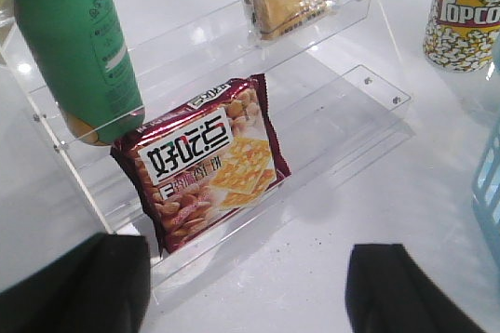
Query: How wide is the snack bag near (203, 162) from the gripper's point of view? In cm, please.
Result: Approximately 13.3 centimetres.
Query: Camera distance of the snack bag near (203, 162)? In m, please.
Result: Approximately 0.384 metres.
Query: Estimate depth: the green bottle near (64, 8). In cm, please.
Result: Approximately 29.5 centimetres.
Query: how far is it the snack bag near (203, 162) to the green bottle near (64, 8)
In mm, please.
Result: Approximately 154 millimetres.
